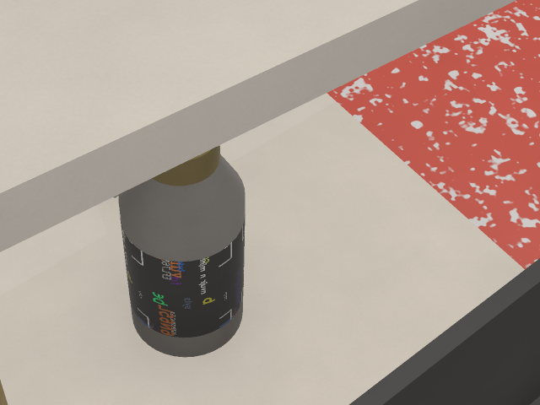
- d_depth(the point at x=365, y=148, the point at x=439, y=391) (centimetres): 19.0
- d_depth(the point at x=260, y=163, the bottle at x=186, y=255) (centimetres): 13.1
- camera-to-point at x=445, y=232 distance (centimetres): 49.3
